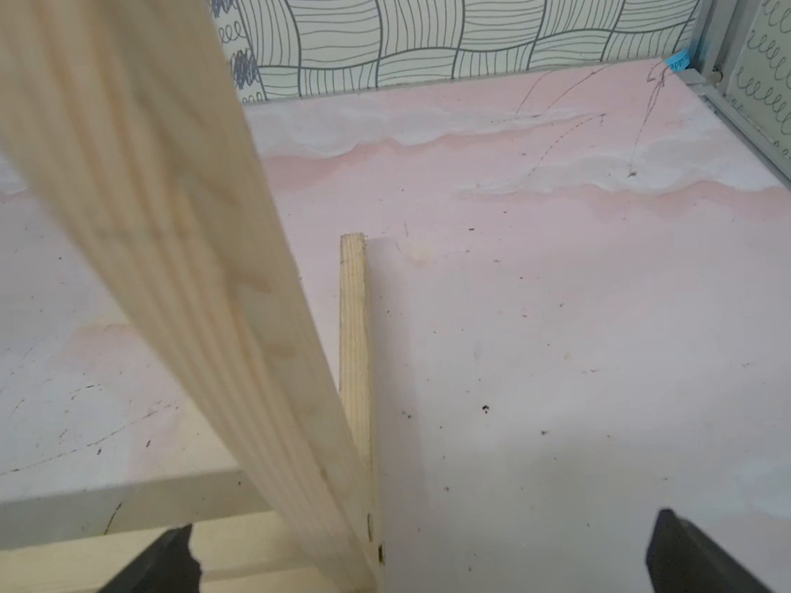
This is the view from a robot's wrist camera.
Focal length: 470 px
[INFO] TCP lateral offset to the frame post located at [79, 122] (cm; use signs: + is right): -2.8
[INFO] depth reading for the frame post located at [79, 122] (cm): 3.8
